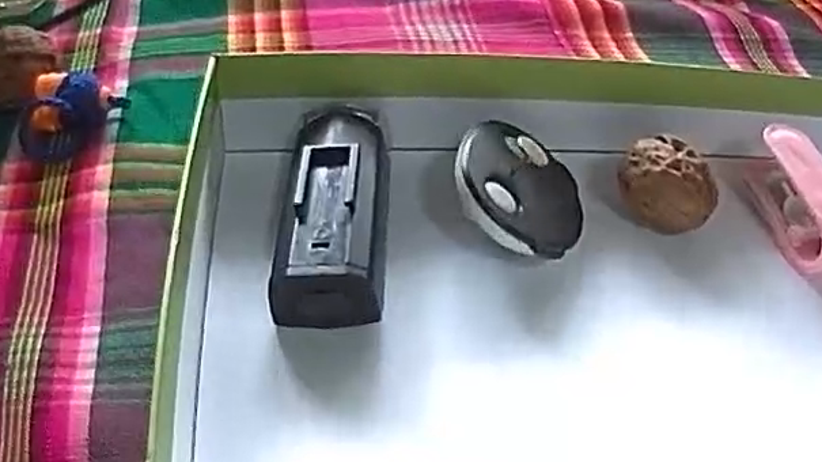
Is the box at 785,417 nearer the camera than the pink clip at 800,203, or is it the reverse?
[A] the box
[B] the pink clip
[A]
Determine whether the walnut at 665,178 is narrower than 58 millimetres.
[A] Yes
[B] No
[A]
